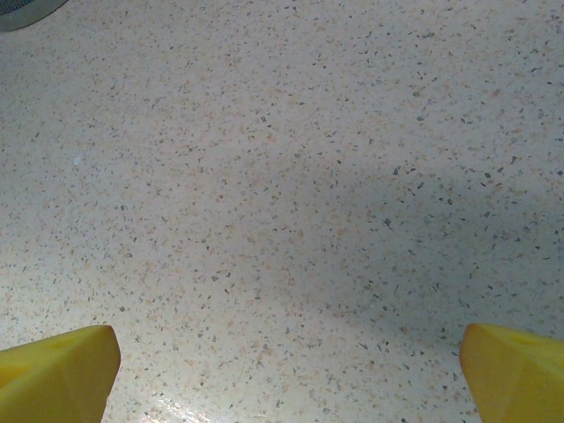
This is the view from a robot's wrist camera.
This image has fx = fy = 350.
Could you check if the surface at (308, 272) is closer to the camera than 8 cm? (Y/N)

N

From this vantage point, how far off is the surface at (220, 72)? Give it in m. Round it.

0.27

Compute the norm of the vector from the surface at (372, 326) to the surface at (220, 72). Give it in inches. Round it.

8

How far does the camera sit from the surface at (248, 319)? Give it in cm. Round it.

20

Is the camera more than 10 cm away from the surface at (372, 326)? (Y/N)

Y

